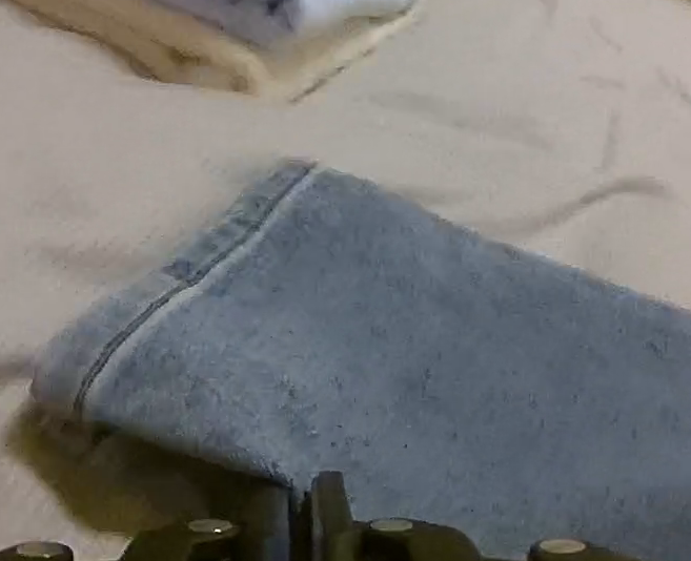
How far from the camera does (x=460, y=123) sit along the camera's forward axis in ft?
1.56

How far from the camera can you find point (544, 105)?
55.5 centimetres

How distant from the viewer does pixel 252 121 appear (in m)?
0.38

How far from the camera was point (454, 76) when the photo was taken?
0.54 meters

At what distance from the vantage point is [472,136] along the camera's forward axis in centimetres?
46.7

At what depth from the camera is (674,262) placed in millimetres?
411

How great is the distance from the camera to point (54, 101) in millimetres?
339

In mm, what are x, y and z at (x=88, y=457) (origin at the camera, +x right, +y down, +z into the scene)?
(-62, 43, 180)

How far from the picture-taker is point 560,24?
2.401ft

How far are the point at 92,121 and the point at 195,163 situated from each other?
5.4cm

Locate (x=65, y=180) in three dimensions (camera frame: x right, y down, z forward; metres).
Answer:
(-0.109, -0.040, 0.293)

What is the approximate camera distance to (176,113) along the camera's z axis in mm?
361

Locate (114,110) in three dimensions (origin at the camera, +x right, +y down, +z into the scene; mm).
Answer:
(-107, -79, 348)
